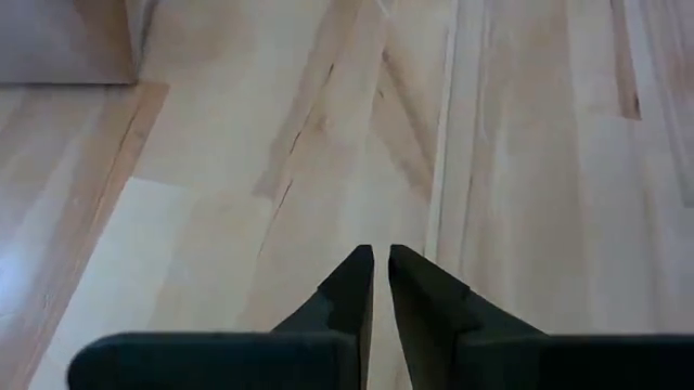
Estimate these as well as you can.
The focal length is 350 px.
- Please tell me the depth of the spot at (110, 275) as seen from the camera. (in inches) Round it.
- About 8 inches
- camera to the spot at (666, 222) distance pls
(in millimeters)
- About 214 millimeters
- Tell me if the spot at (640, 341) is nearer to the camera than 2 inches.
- Yes
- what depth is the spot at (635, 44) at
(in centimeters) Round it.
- About 27 centimeters
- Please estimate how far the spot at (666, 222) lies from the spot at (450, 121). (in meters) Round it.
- About 0.15 meters
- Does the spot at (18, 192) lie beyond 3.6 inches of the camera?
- Yes
